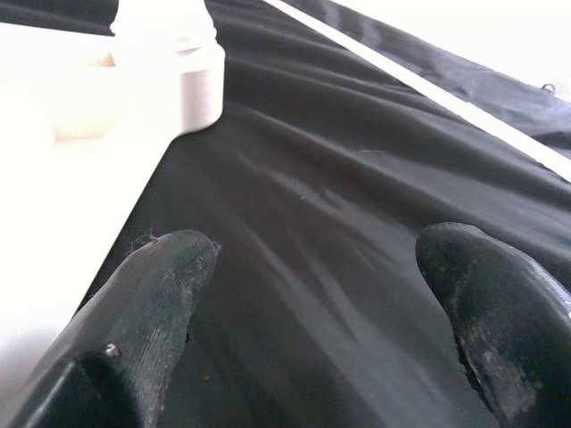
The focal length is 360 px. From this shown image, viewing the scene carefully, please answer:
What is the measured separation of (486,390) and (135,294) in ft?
0.23

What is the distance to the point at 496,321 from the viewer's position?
68 millimetres

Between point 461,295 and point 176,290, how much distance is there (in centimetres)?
6.2

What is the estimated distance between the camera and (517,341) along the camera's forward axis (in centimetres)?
6.4

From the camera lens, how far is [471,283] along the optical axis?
0.251 ft

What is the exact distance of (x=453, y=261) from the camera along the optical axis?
8.4 centimetres

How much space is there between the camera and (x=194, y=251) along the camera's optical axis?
87 millimetres

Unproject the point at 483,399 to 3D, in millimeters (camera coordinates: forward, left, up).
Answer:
(110, -61, -59)

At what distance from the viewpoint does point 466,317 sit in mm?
78

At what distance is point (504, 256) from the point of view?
73mm

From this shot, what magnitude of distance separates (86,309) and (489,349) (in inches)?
2.98

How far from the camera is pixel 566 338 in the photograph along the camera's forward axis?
2.25 inches

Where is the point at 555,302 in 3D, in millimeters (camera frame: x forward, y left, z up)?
(61, -47, -16)

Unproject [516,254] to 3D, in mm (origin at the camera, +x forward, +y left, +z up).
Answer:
(73, -48, -9)

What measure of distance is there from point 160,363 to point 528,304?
0.07m

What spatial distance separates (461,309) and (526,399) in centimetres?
2.0

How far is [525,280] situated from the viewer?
6.6cm
